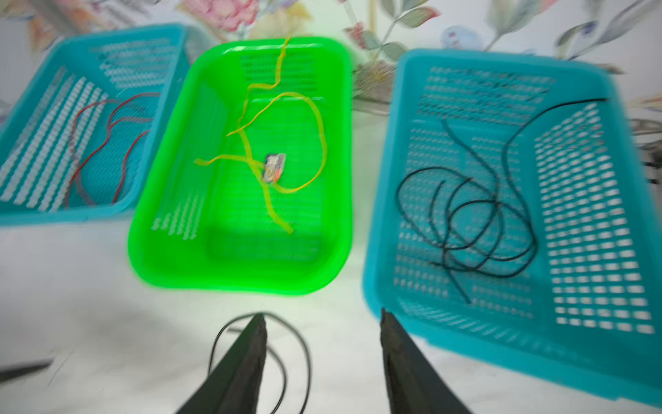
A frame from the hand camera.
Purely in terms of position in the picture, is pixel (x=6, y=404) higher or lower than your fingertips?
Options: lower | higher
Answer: lower
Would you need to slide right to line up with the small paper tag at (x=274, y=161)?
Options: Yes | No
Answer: No
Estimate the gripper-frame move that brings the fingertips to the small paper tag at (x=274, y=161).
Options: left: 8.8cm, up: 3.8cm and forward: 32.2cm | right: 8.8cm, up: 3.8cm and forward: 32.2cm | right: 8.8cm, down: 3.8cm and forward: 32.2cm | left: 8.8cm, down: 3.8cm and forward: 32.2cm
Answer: left: 8.8cm, down: 3.8cm and forward: 32.2cm
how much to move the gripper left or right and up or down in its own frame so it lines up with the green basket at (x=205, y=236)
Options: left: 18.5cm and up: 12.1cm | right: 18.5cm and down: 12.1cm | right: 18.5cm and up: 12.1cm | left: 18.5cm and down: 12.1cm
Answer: left: 18.5cm and down: 12.1cm
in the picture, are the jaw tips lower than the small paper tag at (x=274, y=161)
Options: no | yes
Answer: yes
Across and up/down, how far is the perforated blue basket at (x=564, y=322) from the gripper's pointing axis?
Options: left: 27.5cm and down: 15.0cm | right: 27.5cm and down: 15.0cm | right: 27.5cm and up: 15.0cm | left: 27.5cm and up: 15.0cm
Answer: right: 27.5cm and down: 15.0cm
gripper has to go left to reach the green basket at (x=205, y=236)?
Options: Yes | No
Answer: Yes
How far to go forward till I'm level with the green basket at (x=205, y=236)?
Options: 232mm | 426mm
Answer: 232mm
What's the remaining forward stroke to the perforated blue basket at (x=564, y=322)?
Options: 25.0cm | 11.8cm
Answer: 11.8cm
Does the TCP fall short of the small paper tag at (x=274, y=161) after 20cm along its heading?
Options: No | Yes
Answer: Yes
